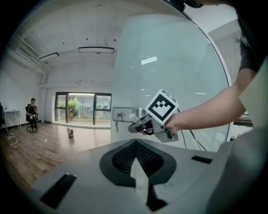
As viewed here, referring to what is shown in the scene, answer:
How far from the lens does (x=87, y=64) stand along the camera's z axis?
2.50 m

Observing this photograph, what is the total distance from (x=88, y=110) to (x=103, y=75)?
2084mm

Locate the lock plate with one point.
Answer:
(123, 113)

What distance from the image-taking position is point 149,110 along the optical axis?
166mm

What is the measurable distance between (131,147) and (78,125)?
3.99m

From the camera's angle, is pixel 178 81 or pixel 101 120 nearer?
pixel 178 81

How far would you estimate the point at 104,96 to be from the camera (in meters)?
3.31

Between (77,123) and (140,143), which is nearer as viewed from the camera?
(140,143)

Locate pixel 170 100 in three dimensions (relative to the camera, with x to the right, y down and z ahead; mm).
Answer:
(92, -17, 146)

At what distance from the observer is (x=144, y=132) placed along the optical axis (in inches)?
8.69

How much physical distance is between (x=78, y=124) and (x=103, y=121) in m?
1.43

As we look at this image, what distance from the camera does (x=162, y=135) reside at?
174mm

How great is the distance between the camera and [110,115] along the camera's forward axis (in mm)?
3394

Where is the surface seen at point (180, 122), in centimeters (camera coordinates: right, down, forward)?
(13.1, 4.6, 15.3)

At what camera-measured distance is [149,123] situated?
7.49 inches

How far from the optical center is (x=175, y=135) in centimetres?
17.6

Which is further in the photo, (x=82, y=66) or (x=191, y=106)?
(x=82, y=66)

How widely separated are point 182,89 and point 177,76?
0.16 metres
